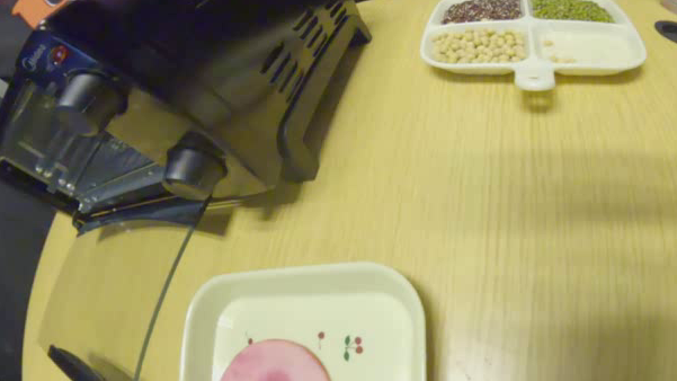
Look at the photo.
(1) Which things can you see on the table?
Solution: There is a black toaster oven with its door open, a pale tray with a round pink item on it, and a white divided dish of beans and grains.
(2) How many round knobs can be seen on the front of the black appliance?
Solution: Two knobs
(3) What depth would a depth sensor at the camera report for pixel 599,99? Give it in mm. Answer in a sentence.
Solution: Relative to the camera, pixel 599,99 sits at a depth of 166 millimetres.
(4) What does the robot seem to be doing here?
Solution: It seems to be moving a round pink item between the open toaster oven and a tray.
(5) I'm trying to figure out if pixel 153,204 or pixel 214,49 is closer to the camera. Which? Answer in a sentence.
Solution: From the camera's viewpoint, the closer of pixel 153,204 and pixel 214,49 is pixel 214,49.
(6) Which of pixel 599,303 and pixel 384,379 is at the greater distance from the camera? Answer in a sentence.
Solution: Checking pixel 599,303 against pixel 384,379, the farther from the camera turns out to be pixel 384,379.
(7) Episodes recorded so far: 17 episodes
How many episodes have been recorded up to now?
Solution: 17 episodes have been recorded so far.
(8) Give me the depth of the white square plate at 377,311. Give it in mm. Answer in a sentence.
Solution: From the viewpoint of this photo, the white square plate at 377,311 is 153 millimetres away.
